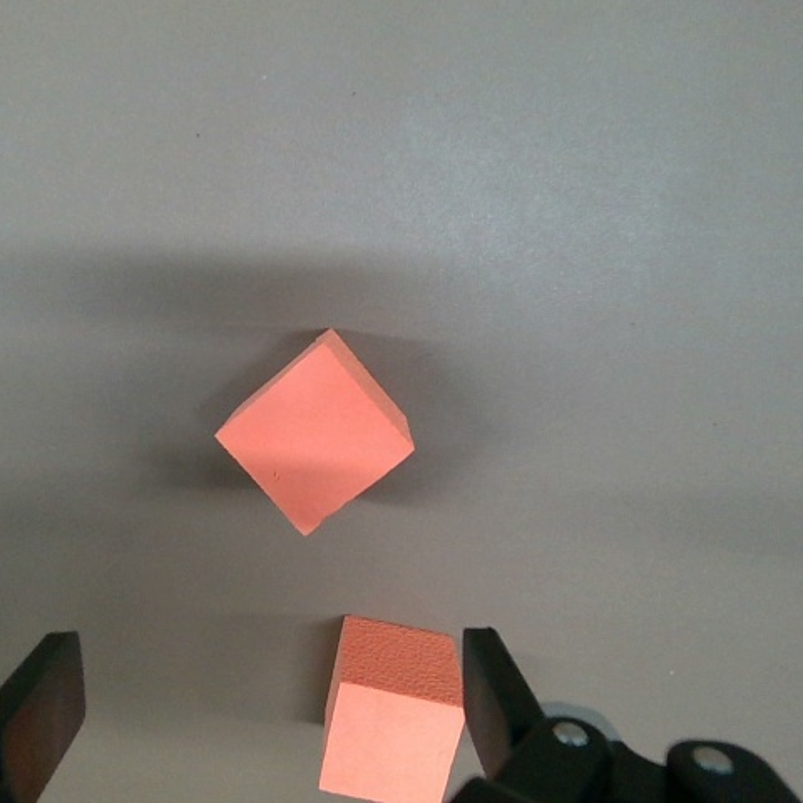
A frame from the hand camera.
left or right from the fingertips to the pink block at (322,430) - Right
remaining fingertip advance to the pink block at (322,430) - 4 in
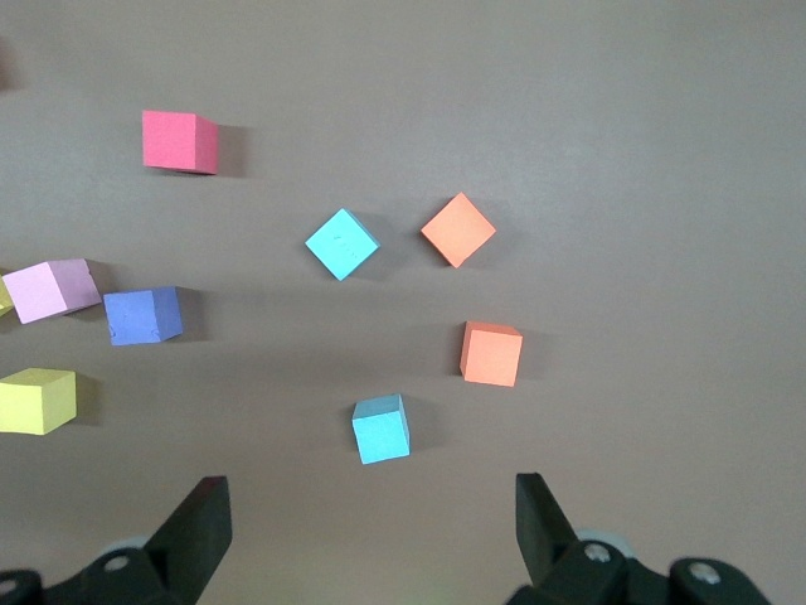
left or right from the fingertips to the orange cube at (491,349) - Right
remaining fingertip advance to the light blue block at (343,242) - 16 in
